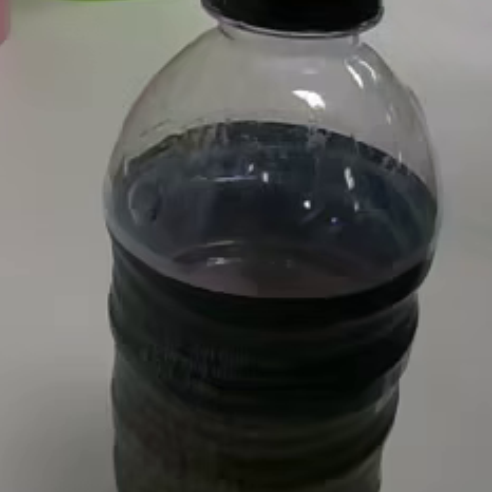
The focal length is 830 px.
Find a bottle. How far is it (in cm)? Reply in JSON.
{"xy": [271, 273], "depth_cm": 14.7}
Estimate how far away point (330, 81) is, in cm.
14.6
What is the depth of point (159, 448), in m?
0.181
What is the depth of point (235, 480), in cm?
17.6
